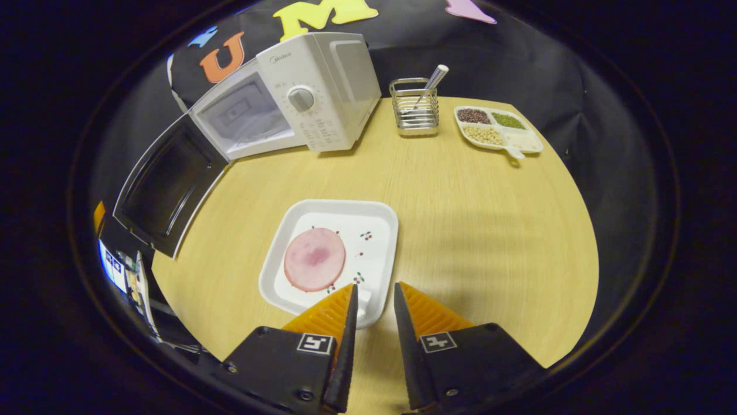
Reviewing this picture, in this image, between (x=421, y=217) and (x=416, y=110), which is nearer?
(x=421, y=217)

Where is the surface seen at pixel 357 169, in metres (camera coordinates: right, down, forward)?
(-0.016, -0.064, 0.278)

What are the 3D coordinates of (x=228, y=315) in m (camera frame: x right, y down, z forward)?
(-0.205, 0.176, 0.171)

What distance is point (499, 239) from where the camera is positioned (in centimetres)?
16.2

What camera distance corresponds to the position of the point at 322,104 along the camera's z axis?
222 mm

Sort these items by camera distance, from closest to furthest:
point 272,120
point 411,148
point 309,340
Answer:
1. point 309,340
2. point 411,148
3. point 272,120

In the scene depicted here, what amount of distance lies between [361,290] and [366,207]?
0.105 metres

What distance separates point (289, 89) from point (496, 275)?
0.356 metres

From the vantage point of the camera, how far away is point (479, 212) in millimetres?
187

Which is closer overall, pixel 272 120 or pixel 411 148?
pixel 411 148

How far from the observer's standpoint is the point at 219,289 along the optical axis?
20.0 cm

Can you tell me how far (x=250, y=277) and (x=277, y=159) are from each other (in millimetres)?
282

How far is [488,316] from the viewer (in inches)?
4.71

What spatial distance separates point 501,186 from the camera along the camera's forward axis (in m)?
0.197

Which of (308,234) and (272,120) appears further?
(272,120)

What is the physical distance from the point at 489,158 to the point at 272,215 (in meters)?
0.345

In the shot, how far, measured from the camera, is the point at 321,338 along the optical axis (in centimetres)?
6.3

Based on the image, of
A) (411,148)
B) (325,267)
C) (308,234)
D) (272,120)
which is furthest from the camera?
(272,120)

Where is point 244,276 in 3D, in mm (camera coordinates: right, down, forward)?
(-177, 110, 207)

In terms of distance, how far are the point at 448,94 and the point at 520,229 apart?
54.9 centimetres

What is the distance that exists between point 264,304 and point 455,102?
1.899 feet

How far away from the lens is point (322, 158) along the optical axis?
0.322m

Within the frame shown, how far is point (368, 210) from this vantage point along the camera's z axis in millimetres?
219
